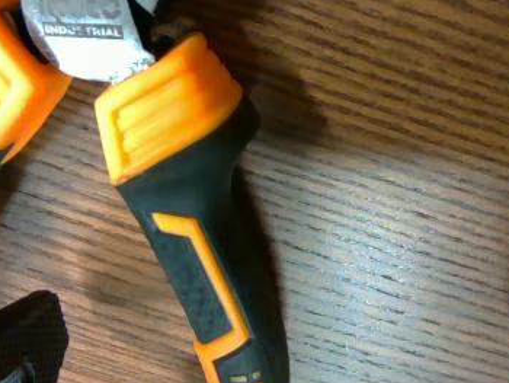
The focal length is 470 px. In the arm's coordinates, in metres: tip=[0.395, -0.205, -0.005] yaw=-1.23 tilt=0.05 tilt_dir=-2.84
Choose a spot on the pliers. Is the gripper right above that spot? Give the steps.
Pliers: pixel (44, 24)
Where the gripper would land: (292, 317)
Error right in the picture ≈ -0.032 m
Error up in the picture ≈ 0.060 m
Picture right, in the arm's axes = (cos(yaw), sin(yaw)) = (cos(-1.23), sin(-1.23)) = (0.334, -0.942)
Picture up, in the arm's axes = (-sin(yaw), cos(yaw)) = (0.942, 0.334)
Move = error right · picture right + error up · picture up = -0.032 · (0.334, -0.942) + 0.060 · (0.942, 0.334) = (0.046, 0.050) m
Target = tip + move = (0.395, -0.205) + (0.046, 0.050) = (0.441, -0.155) m
Distance to move = √(0.046² + 0.050²) = 0.068 m
Lined up (within 0.02 m)? 0.068 ≥ 0.02, so no
